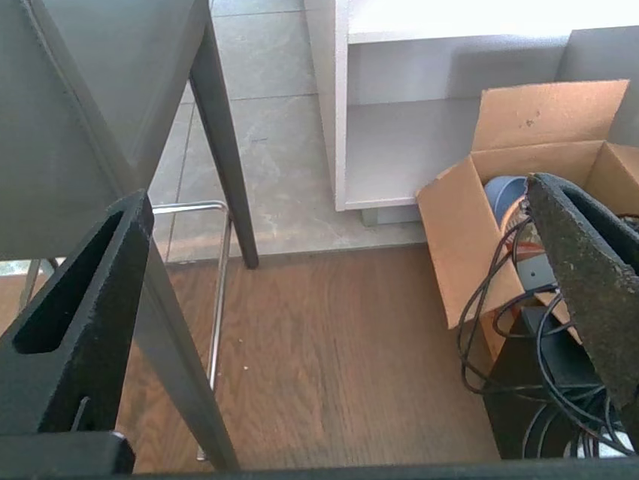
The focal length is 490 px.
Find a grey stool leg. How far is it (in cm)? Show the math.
Position in the image: (162, 334)
Edges: (154, 370), (197, 353)
Span in pixels = √((197 - 154)² + (370 - 353)²) = 46 px
Physical span ≈ 4.0 cm
Distance = focal length × physical span / span in pixels = 490 × 4.0 / 46 = 42.6 cm
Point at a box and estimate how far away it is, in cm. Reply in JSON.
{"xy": [543, 127], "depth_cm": 80.7}
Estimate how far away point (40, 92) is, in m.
0.24
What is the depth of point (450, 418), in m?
0.77
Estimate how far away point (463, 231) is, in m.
0.77
